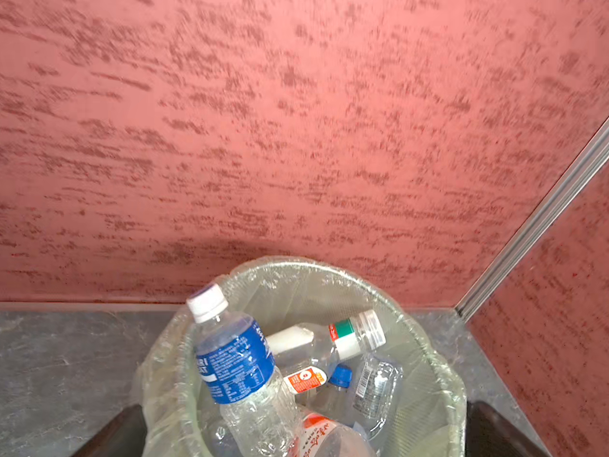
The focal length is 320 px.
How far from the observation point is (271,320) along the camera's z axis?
415mm

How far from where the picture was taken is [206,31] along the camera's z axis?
0.38 m

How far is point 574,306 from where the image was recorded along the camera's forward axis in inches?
26.51

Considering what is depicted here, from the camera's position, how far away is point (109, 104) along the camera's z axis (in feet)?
1.33

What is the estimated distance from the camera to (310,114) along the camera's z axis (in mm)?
469

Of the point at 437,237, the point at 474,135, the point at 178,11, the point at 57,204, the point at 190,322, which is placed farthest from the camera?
the point at 437,237

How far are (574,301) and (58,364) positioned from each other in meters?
0.96

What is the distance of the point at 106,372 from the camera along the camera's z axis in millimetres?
502

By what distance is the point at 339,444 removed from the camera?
0.28m

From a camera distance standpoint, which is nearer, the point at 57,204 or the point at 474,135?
the point at 57,204

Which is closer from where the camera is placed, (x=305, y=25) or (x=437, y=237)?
(x=305, y=25)

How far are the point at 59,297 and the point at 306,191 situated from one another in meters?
0.47

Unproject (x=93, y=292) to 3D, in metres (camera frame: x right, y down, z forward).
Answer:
(-0.381, 0.109, 0.587)

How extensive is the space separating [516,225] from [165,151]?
75.6 cm

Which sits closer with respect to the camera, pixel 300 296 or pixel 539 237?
pixel 300 296

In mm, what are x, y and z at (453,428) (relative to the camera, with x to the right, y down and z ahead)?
(134, 168, 287)

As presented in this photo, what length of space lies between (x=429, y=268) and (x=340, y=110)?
46.3 cm

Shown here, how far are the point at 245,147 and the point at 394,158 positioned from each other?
0.25m

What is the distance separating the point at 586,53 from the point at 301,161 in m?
0.48

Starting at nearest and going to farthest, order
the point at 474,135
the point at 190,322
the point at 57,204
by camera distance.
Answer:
1. the point at 190,322
2. the point at 57,204
3. the point at 474,135

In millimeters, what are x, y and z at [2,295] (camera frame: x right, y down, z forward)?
(-512, 106, 548)

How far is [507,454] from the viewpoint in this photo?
7.5 centimetres

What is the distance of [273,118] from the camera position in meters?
0.46
